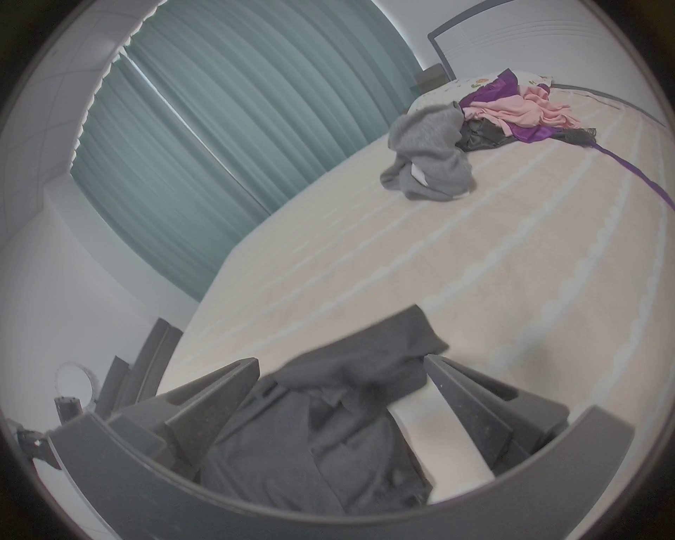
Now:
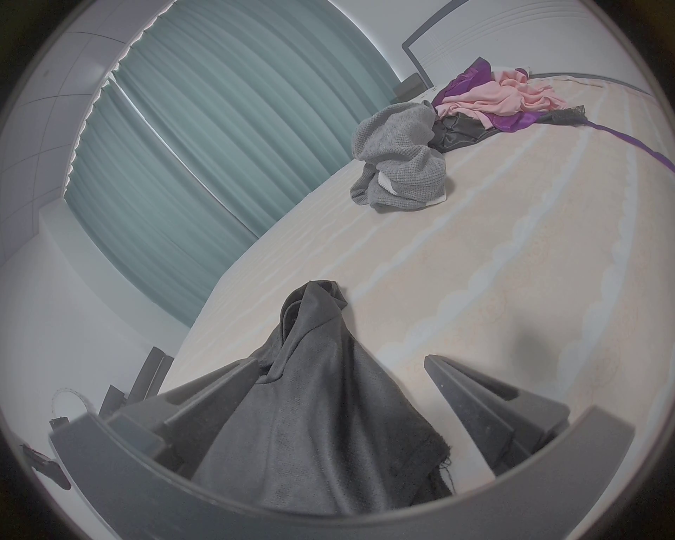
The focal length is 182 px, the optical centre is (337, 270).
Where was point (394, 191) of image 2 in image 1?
[427, 183]
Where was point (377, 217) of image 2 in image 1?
[408, 203]
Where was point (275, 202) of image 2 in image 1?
[287, 178]
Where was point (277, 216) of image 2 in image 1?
[289, 191]
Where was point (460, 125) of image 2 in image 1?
[483, 130]
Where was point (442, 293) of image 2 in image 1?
[466, 264]
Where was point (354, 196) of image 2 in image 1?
[384, 181]
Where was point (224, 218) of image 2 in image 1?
[235, 192]
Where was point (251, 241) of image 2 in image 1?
[262, 216]
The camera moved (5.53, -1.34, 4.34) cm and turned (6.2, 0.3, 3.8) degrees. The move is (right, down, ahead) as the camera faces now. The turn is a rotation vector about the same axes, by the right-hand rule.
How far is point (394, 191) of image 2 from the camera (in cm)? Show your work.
In image 1: (427, 183)
Lens distortion: too large to triangulate
Depth ≈ 22.2 cm
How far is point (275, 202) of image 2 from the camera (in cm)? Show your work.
In image 1: (287, 178)
Lens distortion: too large to triangulate
Depth ≈ 135.4 cm
